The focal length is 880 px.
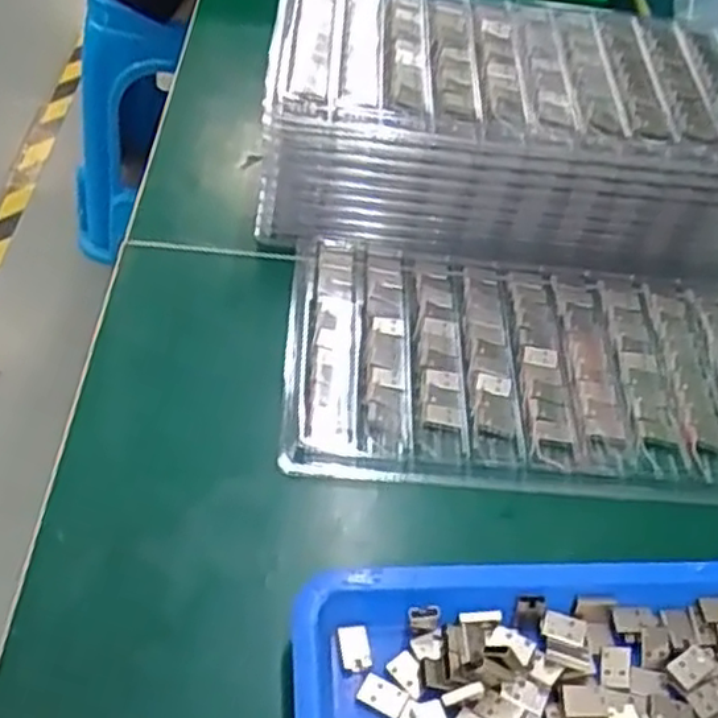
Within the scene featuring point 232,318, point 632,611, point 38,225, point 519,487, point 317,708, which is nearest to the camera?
point 317,708

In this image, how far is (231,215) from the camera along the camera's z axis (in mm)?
571

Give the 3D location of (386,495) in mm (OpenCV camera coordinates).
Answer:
(13, 66, 417)

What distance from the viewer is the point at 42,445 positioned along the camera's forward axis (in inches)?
55.78

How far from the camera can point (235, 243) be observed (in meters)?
0.542

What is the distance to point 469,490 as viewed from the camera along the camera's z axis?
0.419 m

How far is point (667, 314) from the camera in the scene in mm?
511

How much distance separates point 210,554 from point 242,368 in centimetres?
11.2

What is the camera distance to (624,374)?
1.555 feet

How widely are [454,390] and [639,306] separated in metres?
0.139

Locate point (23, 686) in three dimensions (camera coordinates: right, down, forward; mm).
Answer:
(-132, 129, 342)

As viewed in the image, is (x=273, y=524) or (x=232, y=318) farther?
(x=232, y=318)

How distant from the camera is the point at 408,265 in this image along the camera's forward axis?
0.531 m

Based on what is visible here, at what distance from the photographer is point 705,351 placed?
1.608ft

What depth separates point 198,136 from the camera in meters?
0.609

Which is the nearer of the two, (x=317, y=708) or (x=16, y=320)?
(x=317, y=708)

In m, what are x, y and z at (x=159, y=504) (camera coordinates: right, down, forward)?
(-0.092, 0.067, 0.402)

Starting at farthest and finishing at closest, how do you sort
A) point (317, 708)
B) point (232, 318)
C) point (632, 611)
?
point (232, 318) → point (632, 611) → point (317, 708)

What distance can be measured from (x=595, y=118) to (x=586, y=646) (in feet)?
0.957

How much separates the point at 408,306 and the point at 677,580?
0.203m

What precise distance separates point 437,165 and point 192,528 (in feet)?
0.792

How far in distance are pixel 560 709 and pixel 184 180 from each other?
0.408 m

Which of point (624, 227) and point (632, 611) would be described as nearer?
point (632, 611)
